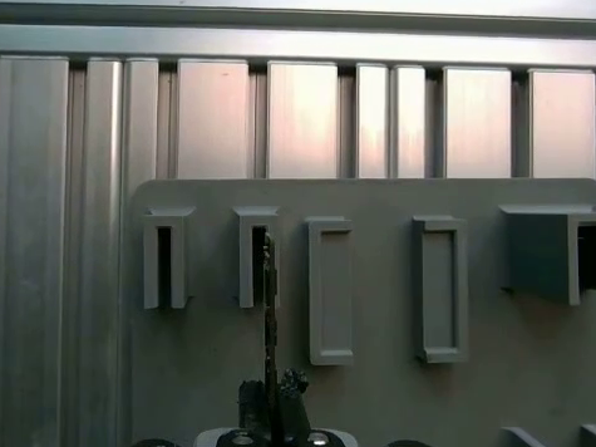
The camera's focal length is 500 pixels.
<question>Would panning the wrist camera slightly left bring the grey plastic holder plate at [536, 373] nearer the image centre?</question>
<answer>No.</answer>
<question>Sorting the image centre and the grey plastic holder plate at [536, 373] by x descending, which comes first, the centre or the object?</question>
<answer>The object.</answer>
